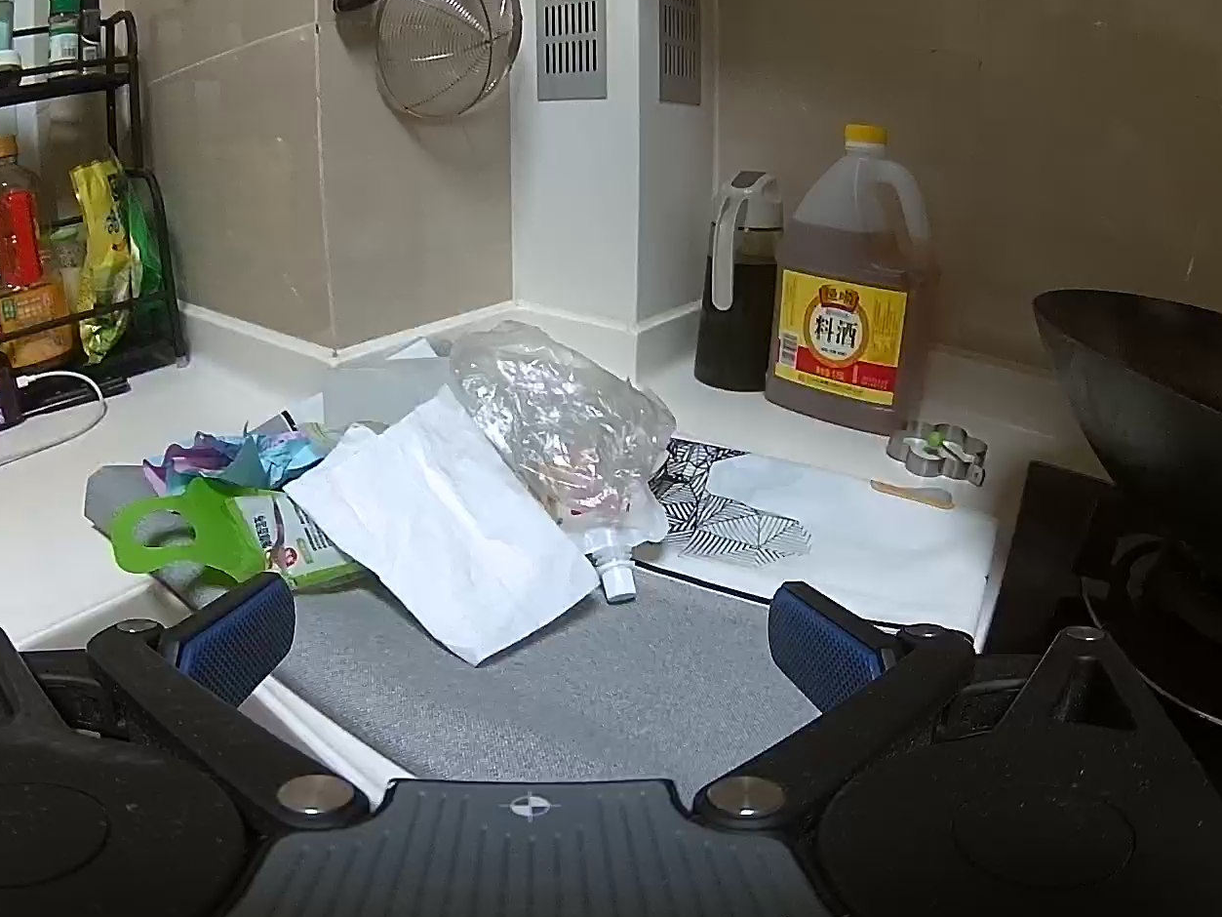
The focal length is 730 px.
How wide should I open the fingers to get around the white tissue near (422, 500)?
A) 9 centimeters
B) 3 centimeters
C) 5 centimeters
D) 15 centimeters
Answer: A
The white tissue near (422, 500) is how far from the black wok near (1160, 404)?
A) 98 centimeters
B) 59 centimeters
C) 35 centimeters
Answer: C
